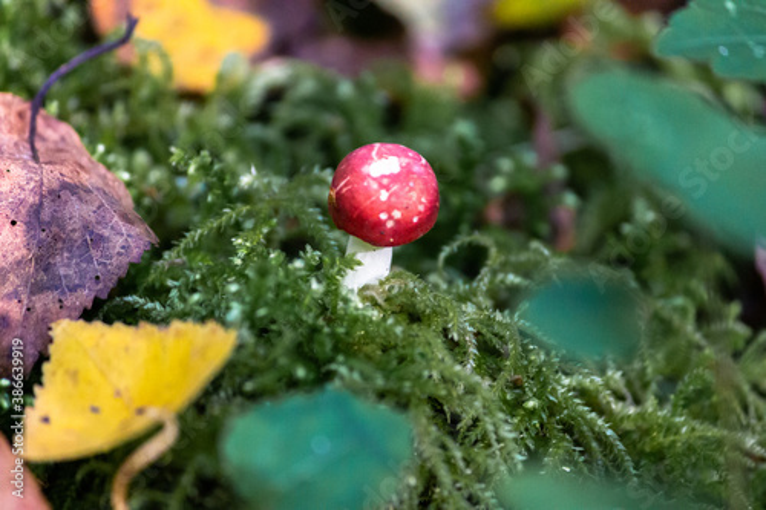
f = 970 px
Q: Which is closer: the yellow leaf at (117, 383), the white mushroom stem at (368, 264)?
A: The yellow leaf.
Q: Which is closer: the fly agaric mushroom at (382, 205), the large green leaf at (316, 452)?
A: The large green leaf.
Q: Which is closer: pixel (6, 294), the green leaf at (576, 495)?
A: The green leaf at (576, 495).
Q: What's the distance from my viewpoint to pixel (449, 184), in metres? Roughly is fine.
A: Approximately 0.30 metres.
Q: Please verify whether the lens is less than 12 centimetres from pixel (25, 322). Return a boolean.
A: False
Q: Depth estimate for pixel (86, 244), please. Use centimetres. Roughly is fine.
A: Approximately 21 centimetres.
